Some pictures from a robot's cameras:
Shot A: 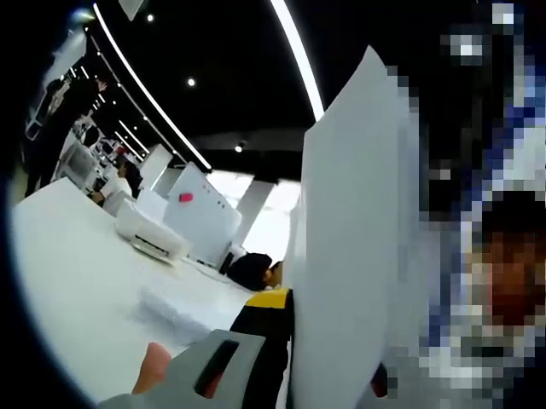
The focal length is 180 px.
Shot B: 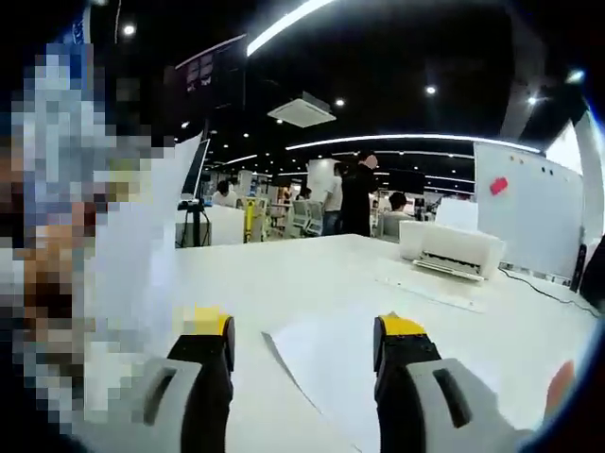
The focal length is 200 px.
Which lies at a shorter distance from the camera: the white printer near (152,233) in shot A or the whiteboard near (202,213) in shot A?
the white printer
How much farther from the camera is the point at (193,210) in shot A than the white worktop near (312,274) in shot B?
0.77m
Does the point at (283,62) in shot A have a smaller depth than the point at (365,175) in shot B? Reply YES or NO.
YES
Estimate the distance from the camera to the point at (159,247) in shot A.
approximately 0.75m
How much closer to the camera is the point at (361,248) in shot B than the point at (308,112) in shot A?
1.33m
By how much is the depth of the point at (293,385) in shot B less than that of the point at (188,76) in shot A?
1.93m
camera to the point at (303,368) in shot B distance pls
approximately 0.18m
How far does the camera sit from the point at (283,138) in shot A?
approximately 2.70m
